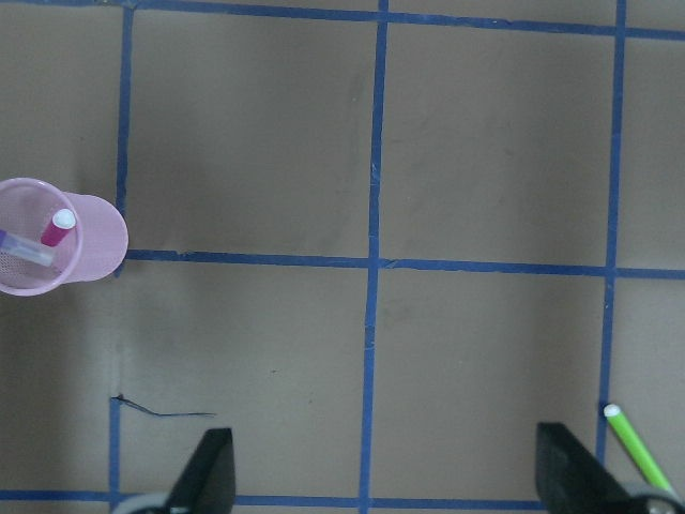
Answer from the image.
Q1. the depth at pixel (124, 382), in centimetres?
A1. It's 48.4 centimetres away.

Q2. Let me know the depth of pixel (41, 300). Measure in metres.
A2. Around 0.479 metres.

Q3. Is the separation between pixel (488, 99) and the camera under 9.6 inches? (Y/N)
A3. N

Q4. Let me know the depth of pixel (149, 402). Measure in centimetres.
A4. Roughly 48.6 centimetres from the viewpoint.

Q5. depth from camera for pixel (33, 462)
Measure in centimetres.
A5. Maybe 48.4 centimetres.

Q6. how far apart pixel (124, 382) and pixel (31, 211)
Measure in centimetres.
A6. I'd say 18.0 centimetres.

